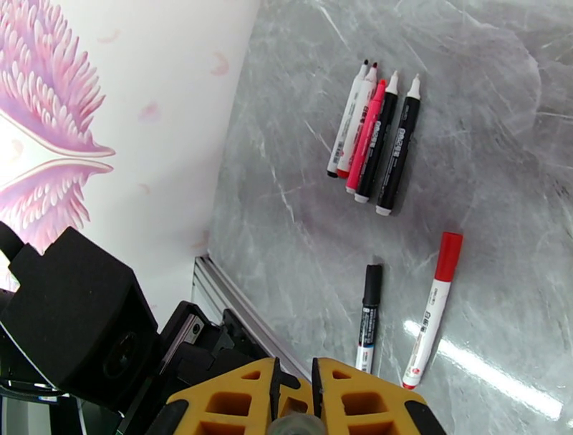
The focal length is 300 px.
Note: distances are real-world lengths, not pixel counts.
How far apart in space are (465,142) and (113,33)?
655mm

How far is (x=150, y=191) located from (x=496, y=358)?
2.183 ft

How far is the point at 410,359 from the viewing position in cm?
23.0

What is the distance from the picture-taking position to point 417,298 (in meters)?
0.246

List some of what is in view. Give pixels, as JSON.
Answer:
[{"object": "pale barrel", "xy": [294, 428]}]

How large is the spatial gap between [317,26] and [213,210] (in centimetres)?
42.2

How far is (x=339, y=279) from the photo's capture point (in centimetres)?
32.7

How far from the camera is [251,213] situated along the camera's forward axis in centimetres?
49.6

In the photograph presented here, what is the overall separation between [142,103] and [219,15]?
0.267m

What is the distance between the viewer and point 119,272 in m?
0.069

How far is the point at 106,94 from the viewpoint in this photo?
1.604 ft

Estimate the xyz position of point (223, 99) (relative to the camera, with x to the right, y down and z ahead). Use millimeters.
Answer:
(-160, -267, 630)

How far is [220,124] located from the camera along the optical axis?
646mm

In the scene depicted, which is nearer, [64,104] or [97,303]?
[97,303]

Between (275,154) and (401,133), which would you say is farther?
(275,154)

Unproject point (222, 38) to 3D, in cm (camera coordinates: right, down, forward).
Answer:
(-16.3, -40.8, 57.7)

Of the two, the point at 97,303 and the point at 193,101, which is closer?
the point at 97,303

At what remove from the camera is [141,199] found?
60.4cm
